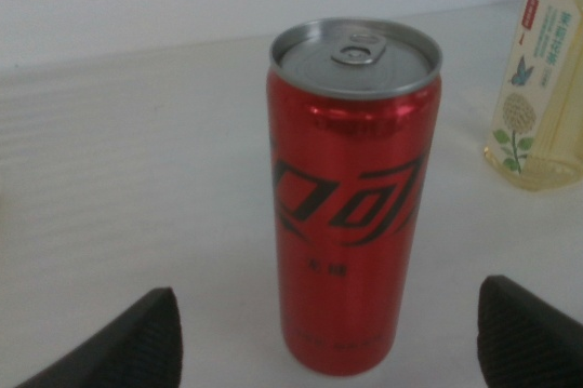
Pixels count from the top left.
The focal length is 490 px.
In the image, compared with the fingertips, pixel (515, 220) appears higher.
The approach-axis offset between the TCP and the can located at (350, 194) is 4.8 cm.
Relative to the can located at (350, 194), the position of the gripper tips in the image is lower.
